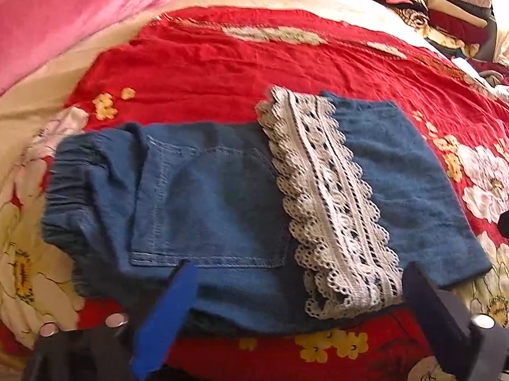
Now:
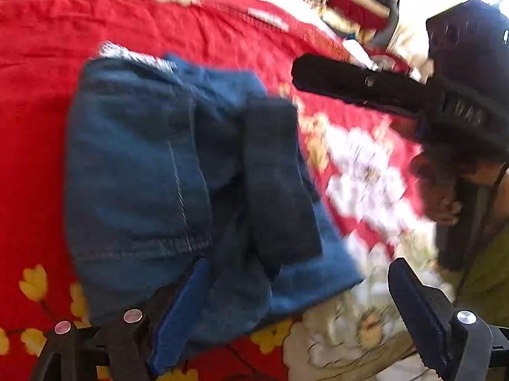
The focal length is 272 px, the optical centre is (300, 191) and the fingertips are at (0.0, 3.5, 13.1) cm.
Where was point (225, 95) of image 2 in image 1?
[378, 123]
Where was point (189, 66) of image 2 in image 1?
[341, 101]
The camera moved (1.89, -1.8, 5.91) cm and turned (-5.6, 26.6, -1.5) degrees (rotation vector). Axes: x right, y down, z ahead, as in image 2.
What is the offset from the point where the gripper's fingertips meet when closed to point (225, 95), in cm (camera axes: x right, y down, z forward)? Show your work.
Same point in image 1: (378, 123)
Lens distortion: too large to triangulate
Depth ≈ 20.6 cm
Right of the camera ≈ -6.1 cm
Down from the camera ≈ -7.9 cm
From the fingertips = (right, down, depth) − fingertips = (-6.1, -7.9, 20.6) − (0.0, 3.5, 13.1) = (-6.1, -11.4, 7.5) cm
Between the fingers? no
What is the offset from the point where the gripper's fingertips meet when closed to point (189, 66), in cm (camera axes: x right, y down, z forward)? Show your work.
Same point in image 1: (341, 101)
Lens distortion: too large to triangulate
Depth ≈ 20.2 cm
Right of the camera ≈ -9.5 cm
Down from the camera ≈ -10.8 cm
From the fingertips = (right, down, depth) − fingertips = (-9.5, -10.8, 20.2) − (0.0, 3.5, 13.1) = (-9.5, -14.3, 7.1) cm
Between the fingers? no
